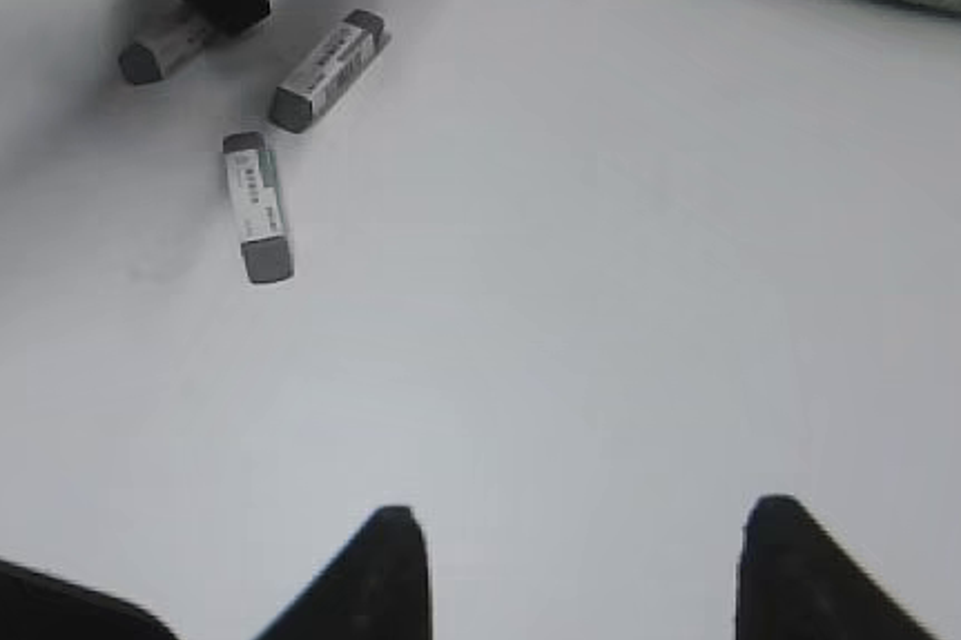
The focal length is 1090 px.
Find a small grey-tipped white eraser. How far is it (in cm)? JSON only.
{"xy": [175, 39], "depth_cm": 42.5}
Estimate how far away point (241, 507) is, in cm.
33.9
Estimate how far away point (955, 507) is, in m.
0.352
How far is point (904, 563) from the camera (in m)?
0.341
